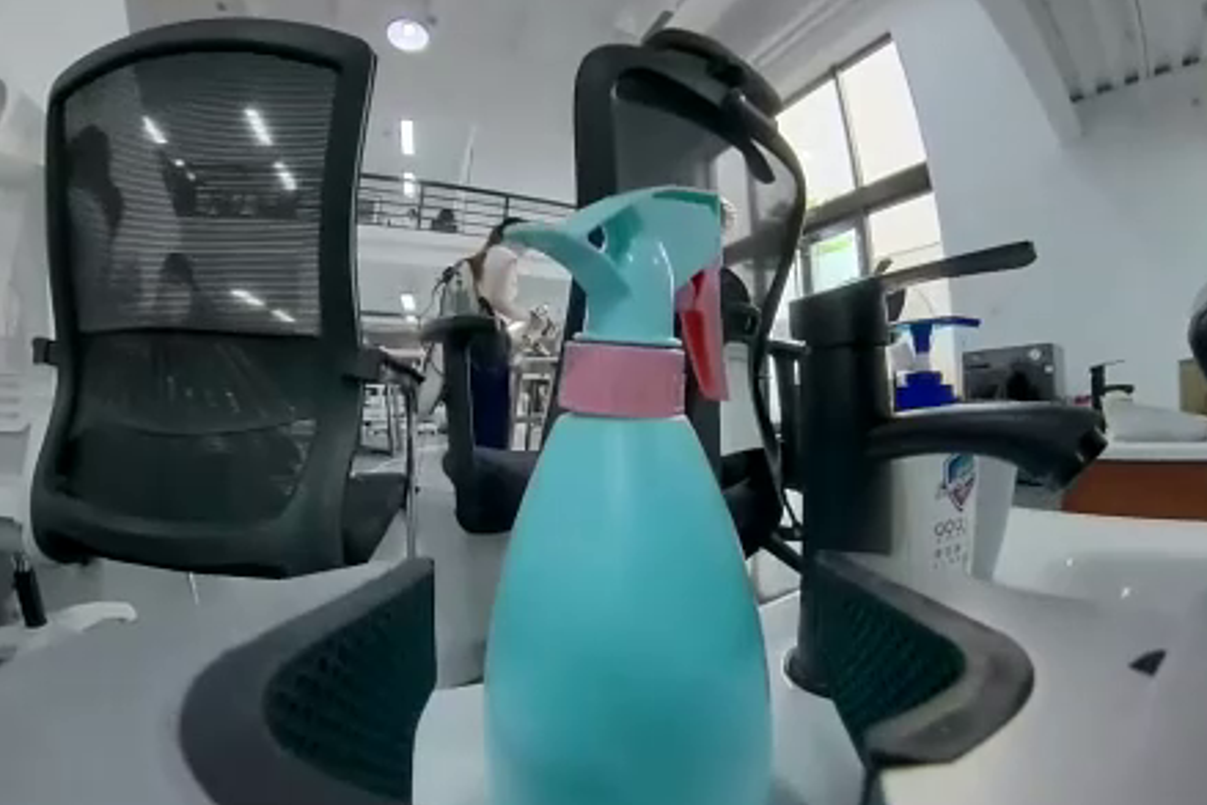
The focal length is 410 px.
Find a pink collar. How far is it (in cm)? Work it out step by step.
Location: (625, 377)
Opposite edges: (563, 375), (683, 386)
Size in pixels = √((683 − 563)² + (386 − 375)²) = 121 px
Actual size ≈ 2.5 cm
Distance = focal length × actual size / size in pixels = 410 × 2.5 / 121 = 8.5 cm
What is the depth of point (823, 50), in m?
3.75
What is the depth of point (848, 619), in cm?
6.3
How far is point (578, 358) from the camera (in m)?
0.08
